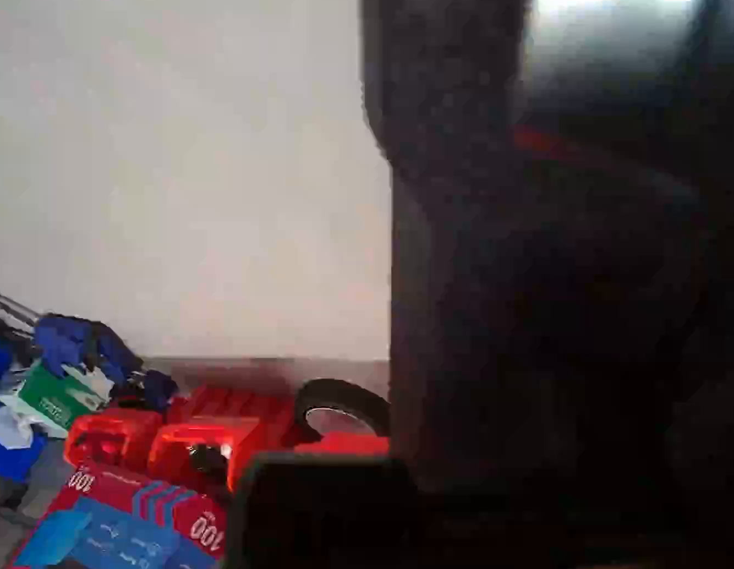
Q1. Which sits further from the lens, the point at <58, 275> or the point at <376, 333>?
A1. The point at <58, 275>.

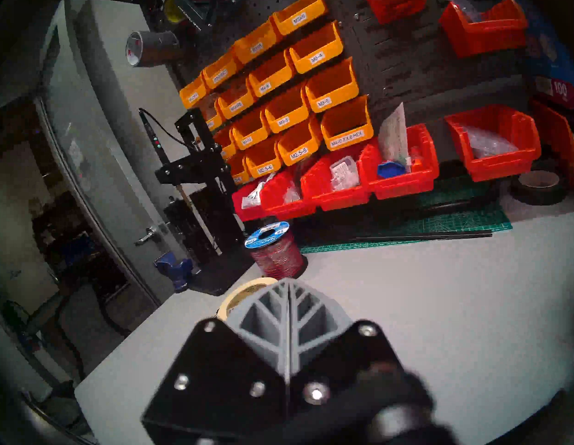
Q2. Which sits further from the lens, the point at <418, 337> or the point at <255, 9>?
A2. The point at <255, 9>.

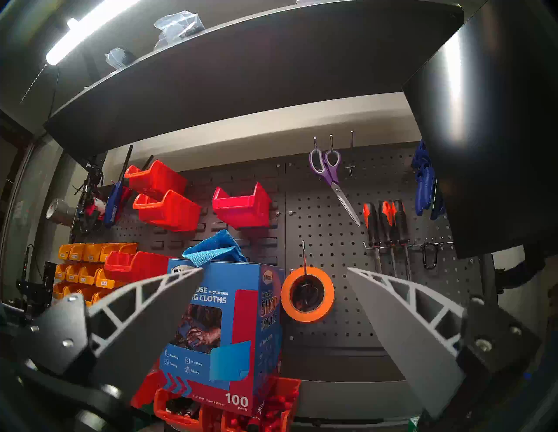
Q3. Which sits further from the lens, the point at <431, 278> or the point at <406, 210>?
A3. The point at <406, 210>.

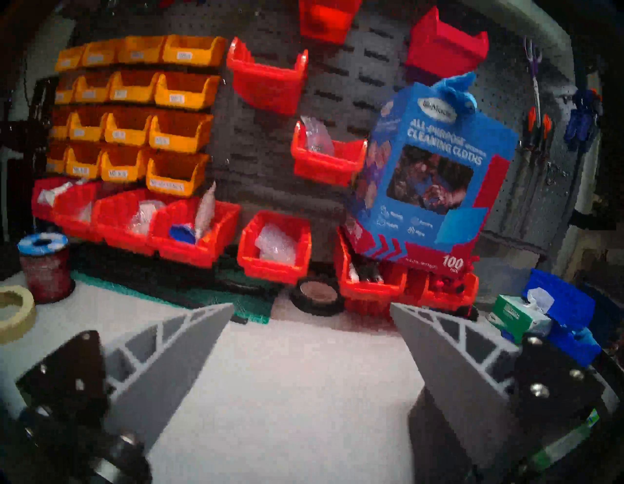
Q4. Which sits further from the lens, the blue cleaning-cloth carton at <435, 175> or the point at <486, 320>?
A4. The point at <486, 320>.

